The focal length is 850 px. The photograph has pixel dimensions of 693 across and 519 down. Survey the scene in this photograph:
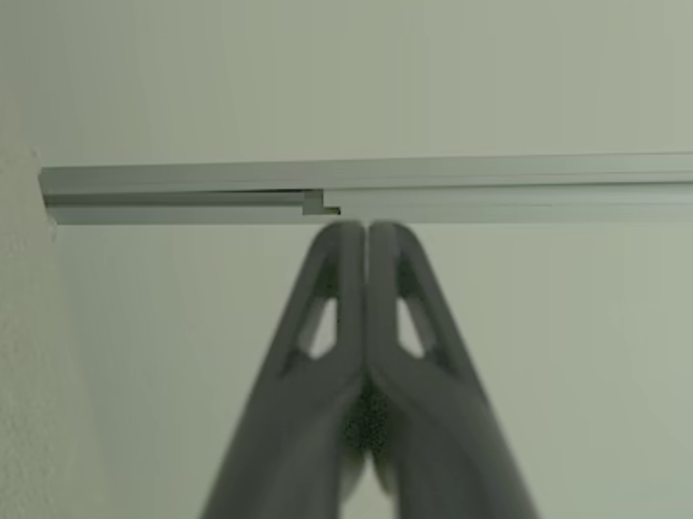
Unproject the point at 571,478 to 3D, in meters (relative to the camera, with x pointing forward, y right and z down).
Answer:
(0.928, 0.246, 0.236)

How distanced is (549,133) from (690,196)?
14.8 centimetres

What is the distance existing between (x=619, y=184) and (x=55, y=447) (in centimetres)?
52.7

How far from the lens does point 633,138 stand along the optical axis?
0.728 meters

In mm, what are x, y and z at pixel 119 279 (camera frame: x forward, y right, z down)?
(823, -214, 17)

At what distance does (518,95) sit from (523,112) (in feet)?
0.054

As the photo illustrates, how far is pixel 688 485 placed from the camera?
0.920m

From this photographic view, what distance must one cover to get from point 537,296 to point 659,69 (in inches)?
9.68

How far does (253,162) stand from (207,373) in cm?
24.4

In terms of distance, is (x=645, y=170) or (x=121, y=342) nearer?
(x=645, y=170)

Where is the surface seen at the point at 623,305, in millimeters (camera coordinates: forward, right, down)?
(819, 271, 43)

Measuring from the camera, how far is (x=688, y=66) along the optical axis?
68.9cm

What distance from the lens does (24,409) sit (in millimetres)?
396

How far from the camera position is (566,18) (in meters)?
0.671

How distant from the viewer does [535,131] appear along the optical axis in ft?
2.392

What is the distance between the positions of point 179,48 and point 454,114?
0.238 metres

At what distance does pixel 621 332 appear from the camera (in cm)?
83.2

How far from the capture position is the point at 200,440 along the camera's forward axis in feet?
3.008

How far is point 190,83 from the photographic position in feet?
2.331
